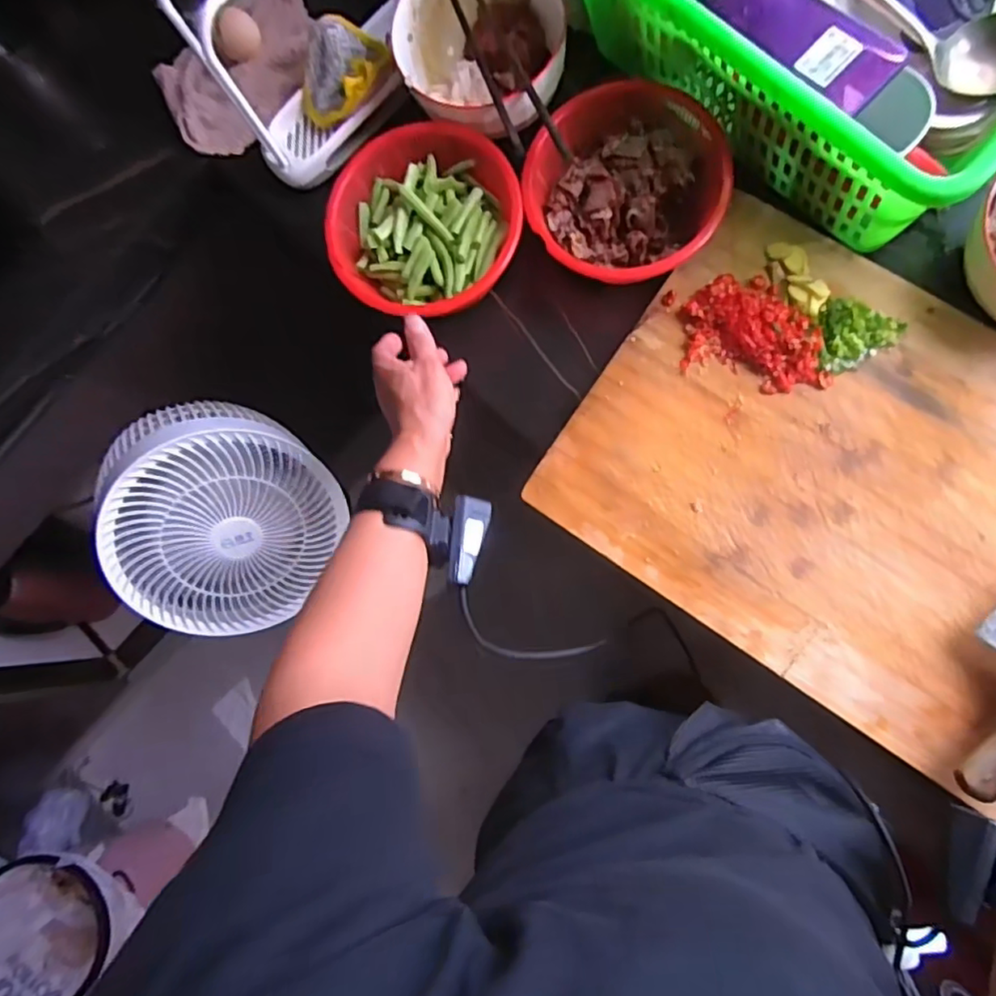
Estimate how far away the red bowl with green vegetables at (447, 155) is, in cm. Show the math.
Edges: (323, 223), (523, 223)
True size ≈ 18.5 cm
Size in the image = 523 − 323 = 200 px
Focal length ≈ 590 px
Distance from the camera = focal length × true size ÷ size in the image = 590 × 18.5 ÷ 200 = 54.6 cm
